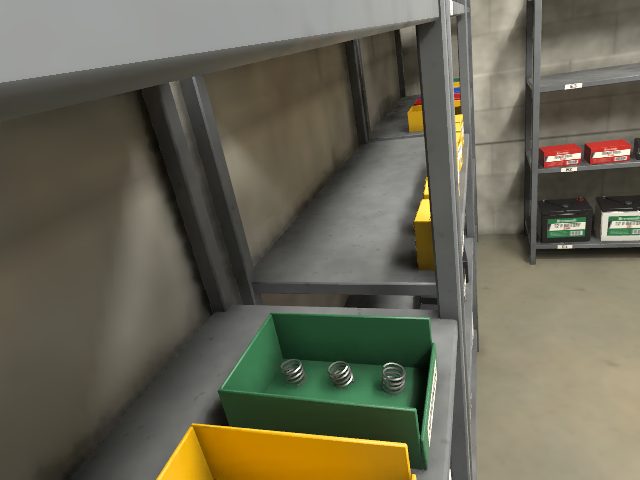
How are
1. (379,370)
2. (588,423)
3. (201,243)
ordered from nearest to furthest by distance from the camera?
(379,370), (201,243), (588,423)

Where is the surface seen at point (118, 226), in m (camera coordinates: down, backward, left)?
(-0.017, -0.578, 0.260)

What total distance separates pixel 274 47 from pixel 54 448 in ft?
1.807

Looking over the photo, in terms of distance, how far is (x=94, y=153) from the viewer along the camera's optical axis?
0.545 meters

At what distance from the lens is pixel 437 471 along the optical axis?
413 mm

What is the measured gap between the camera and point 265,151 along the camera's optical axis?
97.7 cm

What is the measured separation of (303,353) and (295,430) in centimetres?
14.4

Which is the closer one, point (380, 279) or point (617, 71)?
point (380, 279)

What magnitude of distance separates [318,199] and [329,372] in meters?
0.710

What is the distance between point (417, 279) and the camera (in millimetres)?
728

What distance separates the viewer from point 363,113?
164.3 cm

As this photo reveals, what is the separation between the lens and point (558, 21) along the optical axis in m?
2.310

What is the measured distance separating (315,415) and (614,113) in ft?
8.803

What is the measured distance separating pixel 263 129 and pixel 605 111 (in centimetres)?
225.6

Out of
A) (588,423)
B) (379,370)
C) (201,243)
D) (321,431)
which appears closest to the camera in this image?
(321,431)

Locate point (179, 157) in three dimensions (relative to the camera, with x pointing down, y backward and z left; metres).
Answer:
(-0.117, -0.637, 0.200)

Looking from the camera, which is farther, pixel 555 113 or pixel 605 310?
pixel 555 113

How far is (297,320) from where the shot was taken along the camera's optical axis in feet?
1.840

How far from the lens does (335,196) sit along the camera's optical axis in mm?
1181

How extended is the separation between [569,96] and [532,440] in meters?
1.850

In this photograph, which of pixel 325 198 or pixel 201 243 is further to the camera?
pixel 325 198

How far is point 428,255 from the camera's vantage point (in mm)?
735

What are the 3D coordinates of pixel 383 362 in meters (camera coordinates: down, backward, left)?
(0.150, -0.549, -0.078)
